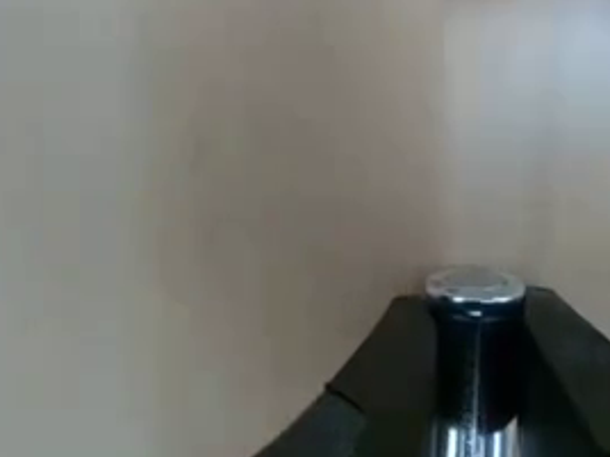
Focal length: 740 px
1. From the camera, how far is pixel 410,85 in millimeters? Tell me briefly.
Roughly 102 millimeters.
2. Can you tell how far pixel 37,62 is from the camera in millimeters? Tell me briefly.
Approximately 104 millimeters.
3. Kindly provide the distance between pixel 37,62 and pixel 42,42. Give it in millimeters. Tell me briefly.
Best guess: 3 millimeters.
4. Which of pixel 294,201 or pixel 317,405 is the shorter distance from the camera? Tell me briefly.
Pixel 317,405.
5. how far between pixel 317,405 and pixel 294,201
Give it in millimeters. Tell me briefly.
40 millimeters
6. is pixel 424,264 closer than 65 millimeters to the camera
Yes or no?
no
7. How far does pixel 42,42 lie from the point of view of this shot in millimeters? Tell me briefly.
Around 103 millimeters.
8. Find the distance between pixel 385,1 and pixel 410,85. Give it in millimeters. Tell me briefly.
About 12 millimeters apart.
